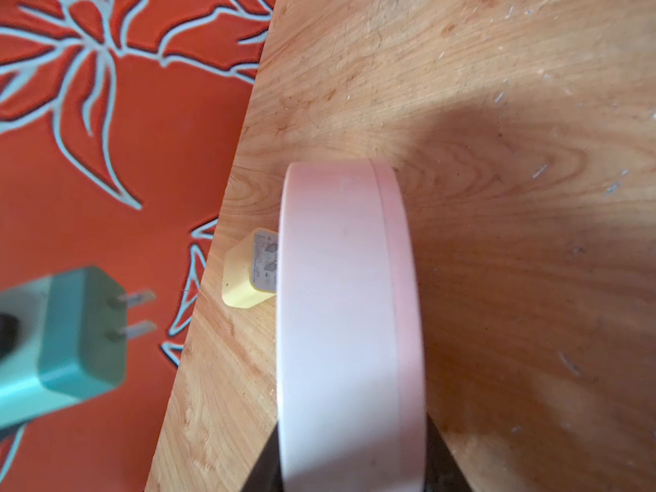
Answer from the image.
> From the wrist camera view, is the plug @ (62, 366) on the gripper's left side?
yep
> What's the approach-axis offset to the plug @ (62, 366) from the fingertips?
15 millimetres ahead.
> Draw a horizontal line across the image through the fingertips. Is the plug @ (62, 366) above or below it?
The plug @ (62, 366) appears above the fingertips in the image.
